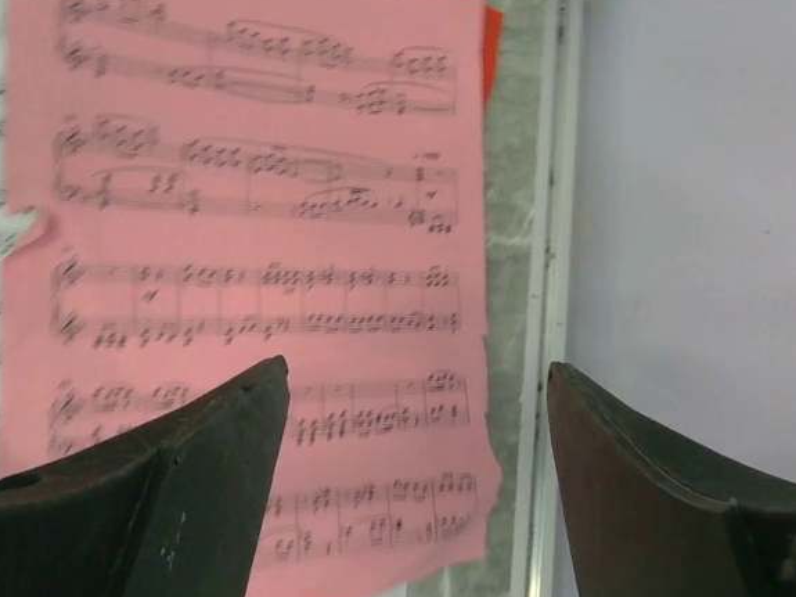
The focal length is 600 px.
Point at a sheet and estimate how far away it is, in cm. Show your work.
Position in the image: (244, 148)
Edges: (3, 292), (485, 292)
Apparent size = 485 − 3 = 482 px
True size ≈ 21.2 cm
Distance from the camera = focal length × true size / apparent size = 600 × 21.2 / 482 = 26.4 cm
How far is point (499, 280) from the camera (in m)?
0.329
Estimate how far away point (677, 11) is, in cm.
33.6
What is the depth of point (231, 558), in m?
0.110
